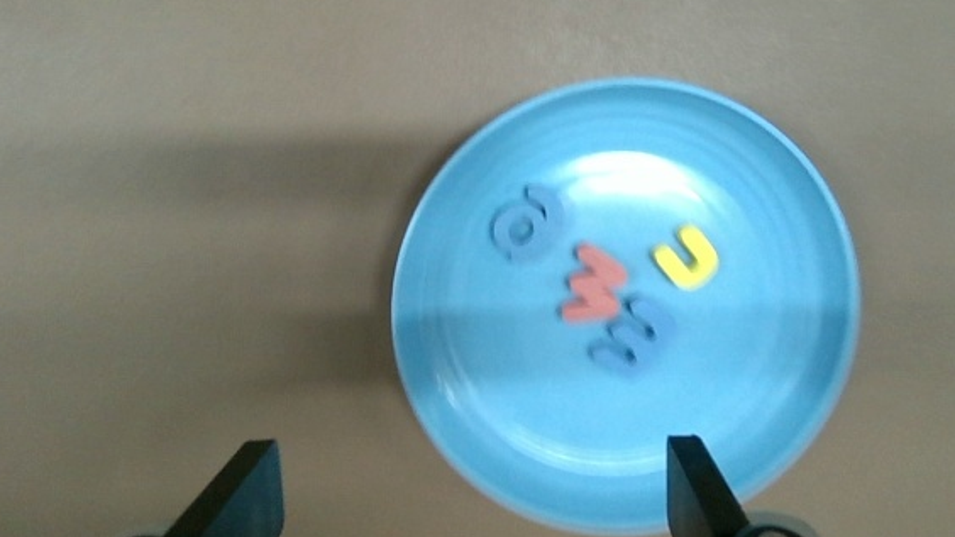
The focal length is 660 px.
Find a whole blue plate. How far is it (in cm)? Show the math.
Location: (480, 356)
Endpoints: (406, 389), (843, 219)
Span in the image = sqrt((843 - 406)**2 + (389 - 219)**2) = 469 px
Actual span ~ 19.5 cm
Distance from the camera = focal length * actual span / span in the image = 660 * 19.5 / 469 = 27.4 cm
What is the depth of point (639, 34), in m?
0.282
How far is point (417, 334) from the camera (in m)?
0.280
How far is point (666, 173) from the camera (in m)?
0.285
